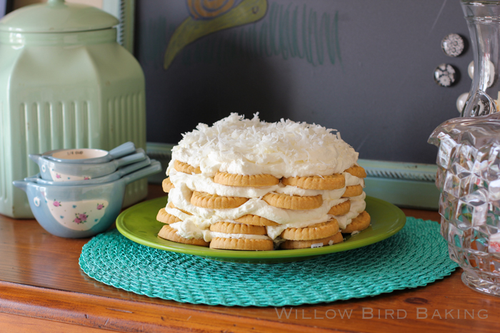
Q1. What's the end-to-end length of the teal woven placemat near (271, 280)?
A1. about 349 millimetres

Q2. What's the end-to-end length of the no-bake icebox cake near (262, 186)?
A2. about 189 millimetres

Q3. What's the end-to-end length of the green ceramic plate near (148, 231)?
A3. about 281 millimetres

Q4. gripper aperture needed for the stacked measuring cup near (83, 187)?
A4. about 95 millimetres

